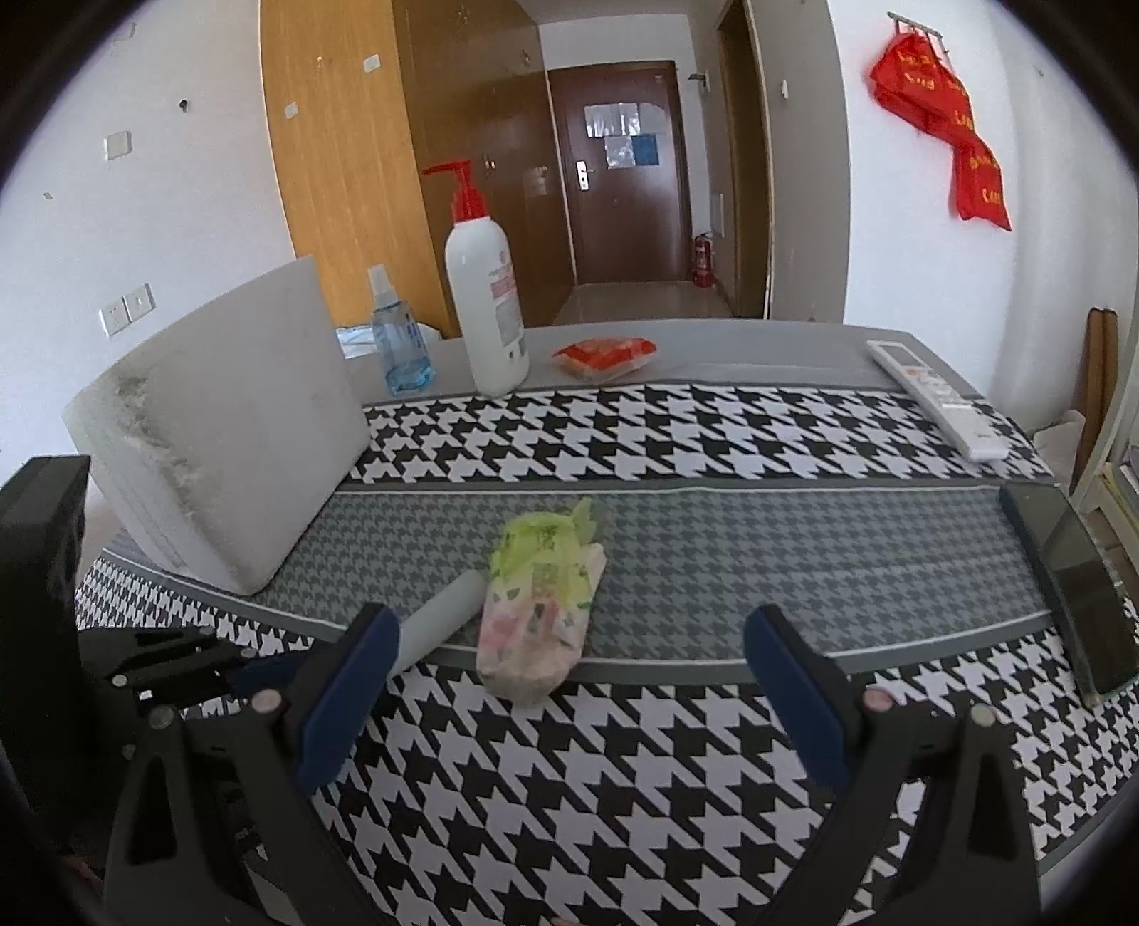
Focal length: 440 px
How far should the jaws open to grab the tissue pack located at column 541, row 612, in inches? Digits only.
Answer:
1.6
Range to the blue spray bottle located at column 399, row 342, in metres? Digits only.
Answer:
0.368
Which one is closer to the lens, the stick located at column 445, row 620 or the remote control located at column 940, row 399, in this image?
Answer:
stick
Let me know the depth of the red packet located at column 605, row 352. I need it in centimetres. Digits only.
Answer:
34.1
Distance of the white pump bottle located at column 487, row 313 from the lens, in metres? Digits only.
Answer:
0.311
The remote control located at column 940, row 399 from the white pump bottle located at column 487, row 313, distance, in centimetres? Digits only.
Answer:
36.3
